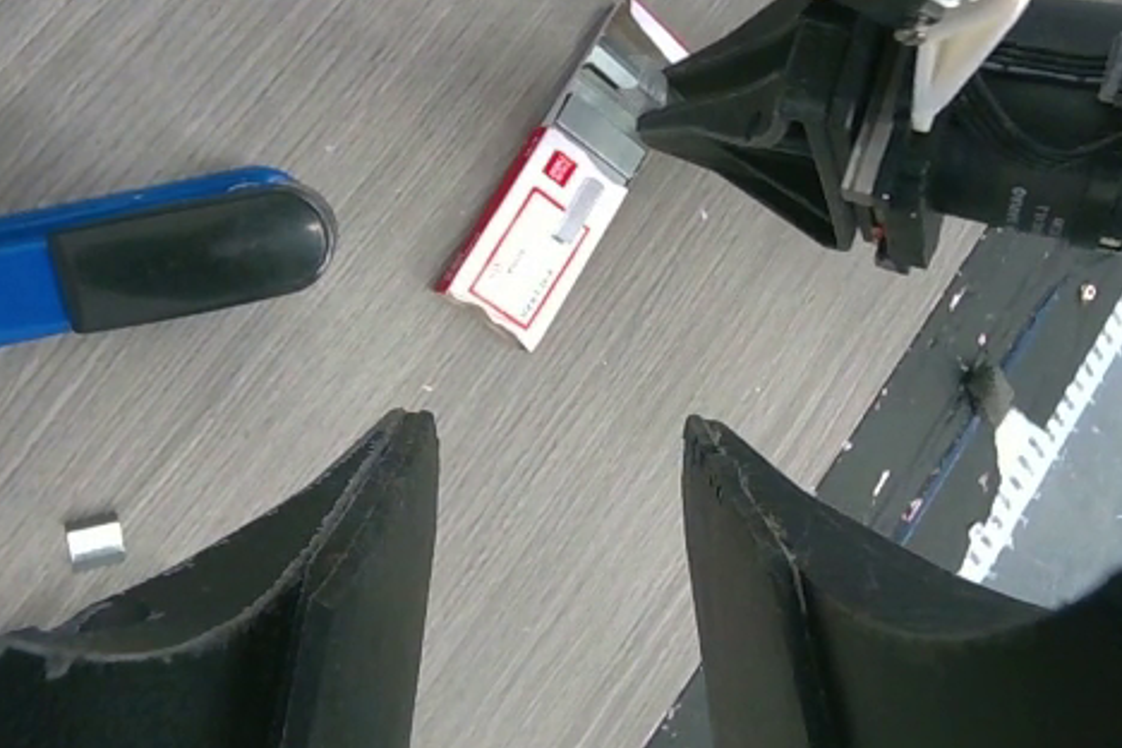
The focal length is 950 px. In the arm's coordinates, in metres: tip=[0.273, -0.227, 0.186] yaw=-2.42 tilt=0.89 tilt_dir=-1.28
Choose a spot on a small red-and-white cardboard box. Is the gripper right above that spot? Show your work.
Small red-and-white cardboard box: pixel (523, 255)
Spot straight below the gripper: (316, 331)
Offset right in the image ≈ 0.067 m
Offset up in the image ≈ 0.023 m
Image right, in the arm's axes = (cos(yaw), sin(yaw)) = (cos(-2.42), sin(-2.42)) = (-0.751, -0.661)
Image up, in the arm's axes = (-sin(yaw), cos(yaw)) = (0.661, -0.751)
Move = offset right × image right + offset up × image up = 0.067 × (-0.751, -0.661) + 0.023 × (0.661, -0.751) = (-0.035, -0.062) m
New position = tip + move = (0.273, -0.227) + (-0.035, -0.062) = (0.238, -0.289) m
Length of the move = √((-0.035)² + (-0.062)²) = 0.071 m
Lined up (within 0.02 m)? 0.071 ≥ 0.02, so no
